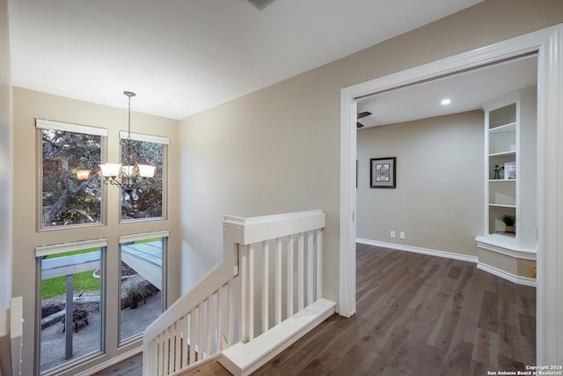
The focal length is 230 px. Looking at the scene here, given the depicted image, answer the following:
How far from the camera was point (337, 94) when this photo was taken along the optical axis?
2.19m

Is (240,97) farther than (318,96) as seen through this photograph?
Yes

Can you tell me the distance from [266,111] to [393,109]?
220 centimetres

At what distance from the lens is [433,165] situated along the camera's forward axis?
418 centimetres

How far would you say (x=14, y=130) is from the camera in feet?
9.59

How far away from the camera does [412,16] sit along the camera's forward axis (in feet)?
5.38

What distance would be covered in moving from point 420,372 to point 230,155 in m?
2.99

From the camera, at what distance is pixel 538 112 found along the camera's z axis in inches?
52.0

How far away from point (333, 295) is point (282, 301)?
71 centimetres

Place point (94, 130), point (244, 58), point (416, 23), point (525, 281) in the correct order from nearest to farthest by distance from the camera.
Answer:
point (416, 23) → point (244, 58) → point (525, 281) → point (94, 130)

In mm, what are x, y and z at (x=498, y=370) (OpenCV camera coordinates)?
(1366, 1147, 1477)

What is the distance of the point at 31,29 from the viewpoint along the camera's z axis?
6.03ft

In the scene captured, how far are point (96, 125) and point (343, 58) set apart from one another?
3.63 m

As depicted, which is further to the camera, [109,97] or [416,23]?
[109,97]

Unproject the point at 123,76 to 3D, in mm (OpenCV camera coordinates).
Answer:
(-1769, -1251, 2625)

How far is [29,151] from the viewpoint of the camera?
305 cm

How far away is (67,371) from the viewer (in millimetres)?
3268

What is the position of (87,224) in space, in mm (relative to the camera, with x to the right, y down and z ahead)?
(-2928, 558, 3537)

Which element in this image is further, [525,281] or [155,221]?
[155,221]

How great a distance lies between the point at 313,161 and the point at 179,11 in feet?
5.26

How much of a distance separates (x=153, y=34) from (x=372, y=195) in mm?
4428

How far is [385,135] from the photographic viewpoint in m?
4.74

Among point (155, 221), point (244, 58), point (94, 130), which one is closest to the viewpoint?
point (244, 58)
